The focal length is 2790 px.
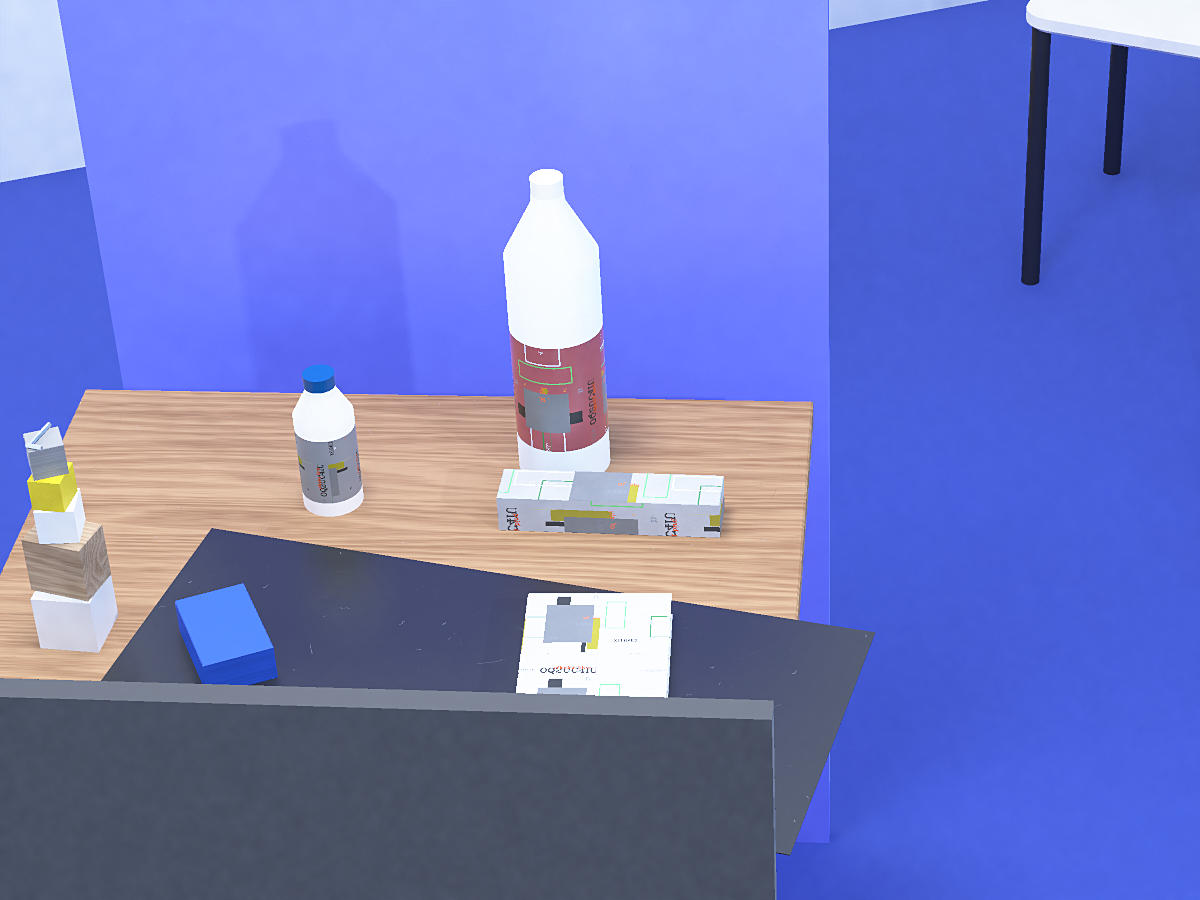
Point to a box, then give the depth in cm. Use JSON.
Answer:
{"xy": [226, 637], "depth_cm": 243.2}

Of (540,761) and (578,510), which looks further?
(578,510)

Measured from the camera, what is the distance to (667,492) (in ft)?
8.46

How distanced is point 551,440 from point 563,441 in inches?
0.45

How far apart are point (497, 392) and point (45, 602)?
666 millimetres

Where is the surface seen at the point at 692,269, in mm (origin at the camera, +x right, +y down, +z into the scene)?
(95, -185, 2859)

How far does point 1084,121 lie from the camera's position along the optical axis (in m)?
4.73

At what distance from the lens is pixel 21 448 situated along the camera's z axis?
4058 mm

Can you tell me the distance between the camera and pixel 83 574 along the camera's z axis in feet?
7.99

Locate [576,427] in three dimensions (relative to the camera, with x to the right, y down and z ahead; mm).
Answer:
(-22, -21, 2624)

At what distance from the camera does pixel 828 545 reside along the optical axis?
303.9 cm

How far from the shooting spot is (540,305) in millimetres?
2547

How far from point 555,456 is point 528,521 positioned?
7.9 cm

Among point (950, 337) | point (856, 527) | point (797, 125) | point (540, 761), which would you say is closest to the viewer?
point (540, 761)

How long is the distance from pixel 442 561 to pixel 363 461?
18.8 cm

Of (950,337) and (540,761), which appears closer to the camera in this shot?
(540,761)

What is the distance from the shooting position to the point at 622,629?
2431 millimetres

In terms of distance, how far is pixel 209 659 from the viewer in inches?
94.80
